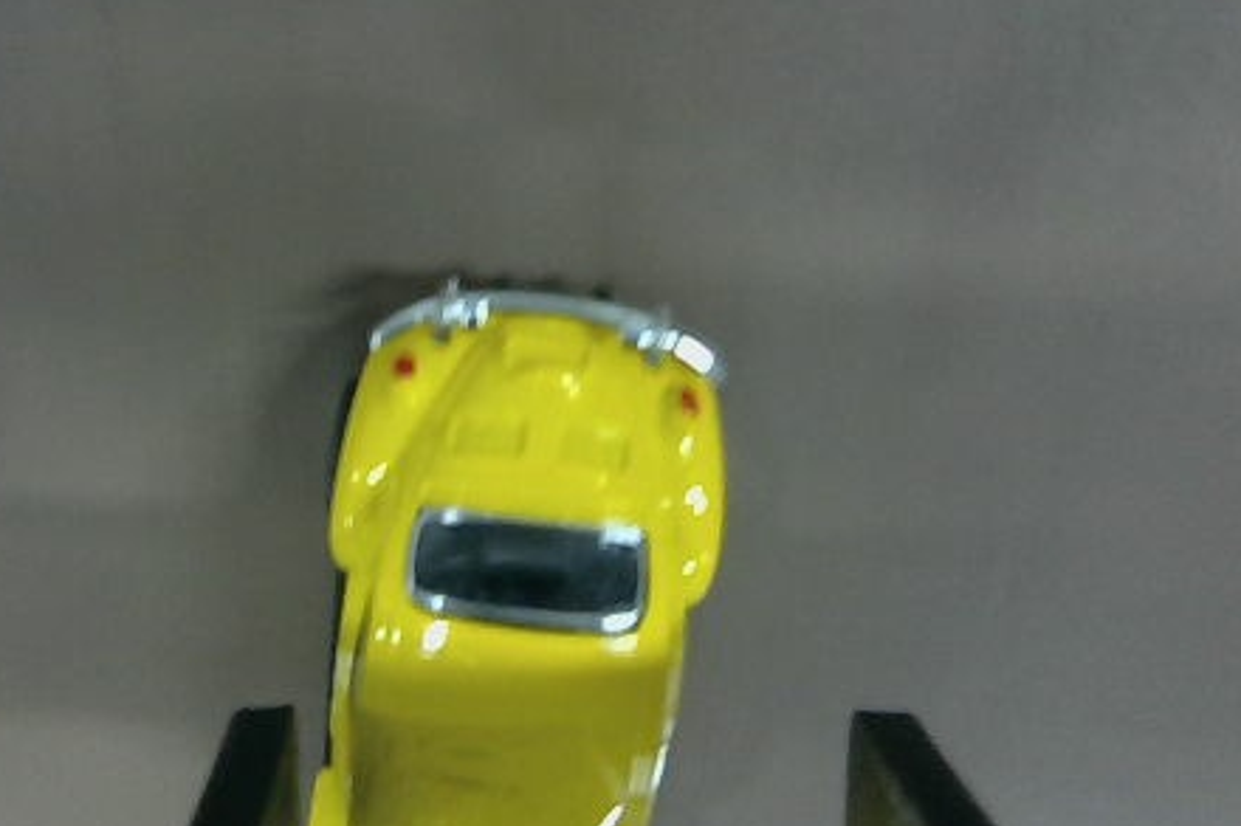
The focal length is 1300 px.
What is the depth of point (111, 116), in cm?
18.3
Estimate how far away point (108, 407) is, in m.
0.198
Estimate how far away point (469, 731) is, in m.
0.170
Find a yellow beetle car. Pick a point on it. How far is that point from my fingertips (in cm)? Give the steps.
Where the fingertips would meet: pixel (565, 774), depth: about 16.0 cm
Yellow beetle car: pixel (528, 491), depth: about 16.7 cm
Ahead = object depth - fingertip depth = 16.7 - 16.0 = 0.7 cm
Right of the fingertips: about -0.4 cm
Down from the fingertips: about -3.4 cm
Total distance = sqrt(ahead^2 + right^2 + down^2) = sqrt(0.7^2 + (-0.4)^2 + (-3.4)^2) = 3.5 cm
